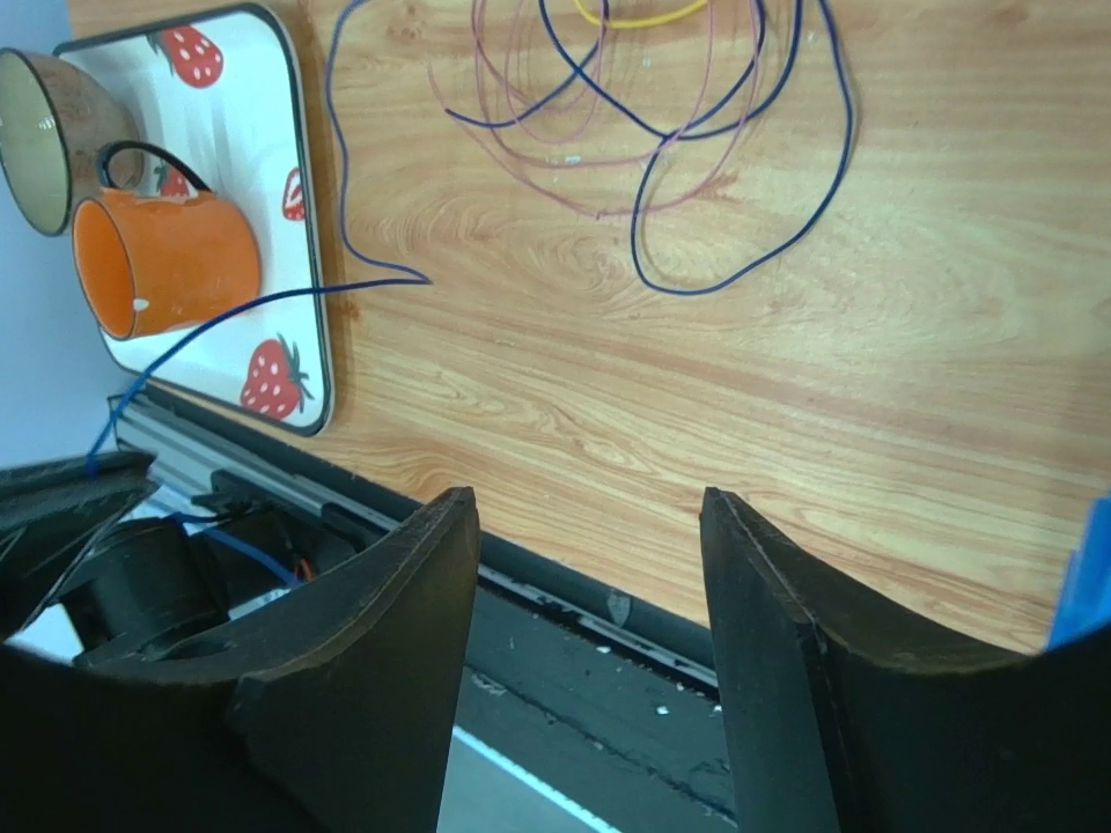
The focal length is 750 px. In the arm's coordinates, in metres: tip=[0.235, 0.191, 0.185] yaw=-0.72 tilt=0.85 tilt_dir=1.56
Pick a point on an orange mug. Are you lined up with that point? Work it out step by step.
Orange mug: at (164, 247)
Going straight down, the gripper lands at: (864, 356)
Gap right in the picture ≈ -0.405 m
Gap up in the picture ≈ 0.036 m
Picture right, in the arm's axes = (cos(yaw), sin(yaw)) = (cos(-0.72), sin(-0.72)) = (0.752, -0.659)
Picture up, in the arm's axes = (-sin(yaw), cos(yaw)) = (0.659, 0.752)
Move = gap right × picture right + gap up × picture up = -0.405 × (0.752, -0.659) + 0.036 × (0.659, 0.752) = (-0.281, 0.294) m
New position = tip + move = (0.235, 0.191) + (-0.281, 0.294) = (-0.046, 0.485) m
Distance to move = √((-0.281)² + 0.294²) = 0.407 m
Lined up (within 0.02 m)? 0.407 ≥ 0.02, so no
